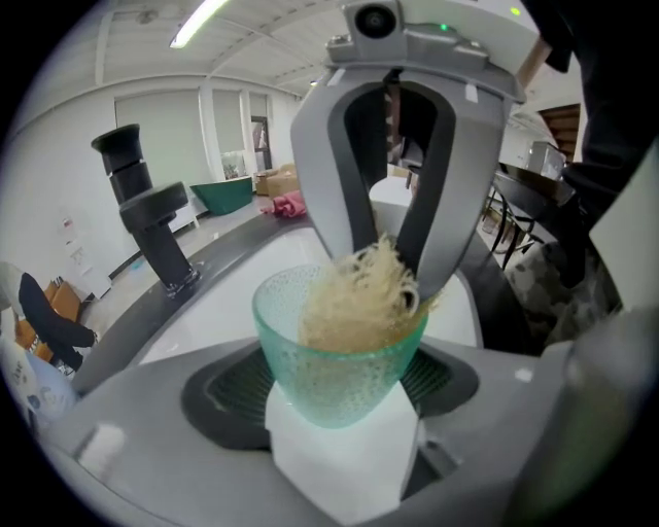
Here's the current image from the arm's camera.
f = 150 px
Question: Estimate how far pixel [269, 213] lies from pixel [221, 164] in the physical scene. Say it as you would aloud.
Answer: Three hundred fifty-four centimetres.

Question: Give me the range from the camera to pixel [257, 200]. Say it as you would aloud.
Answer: Two hundred ninety-five centimetres.

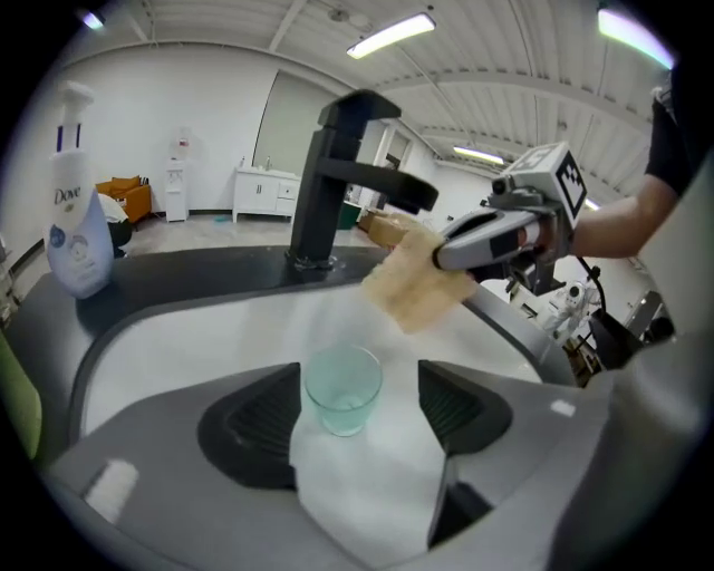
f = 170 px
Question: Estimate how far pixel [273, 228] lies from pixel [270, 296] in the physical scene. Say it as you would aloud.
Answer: Two hundred sixty-one centimetres.

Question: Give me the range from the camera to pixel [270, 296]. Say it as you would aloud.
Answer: Sixteen centimetres.

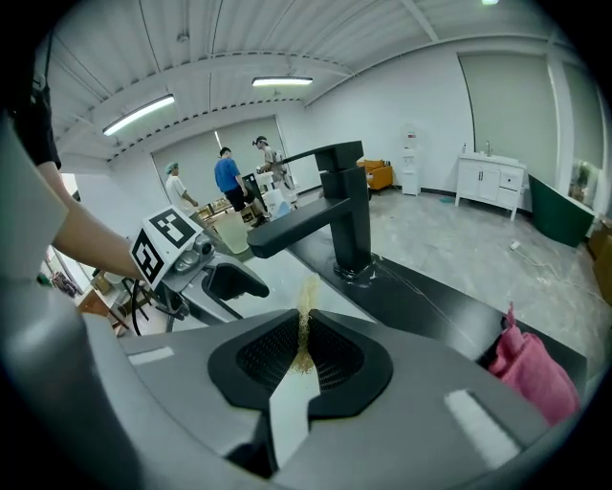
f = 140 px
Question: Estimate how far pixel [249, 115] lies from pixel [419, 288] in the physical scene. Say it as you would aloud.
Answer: Four hundred seventy-four centimetres.

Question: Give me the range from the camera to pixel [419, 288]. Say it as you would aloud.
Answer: Sixteen centimetres.

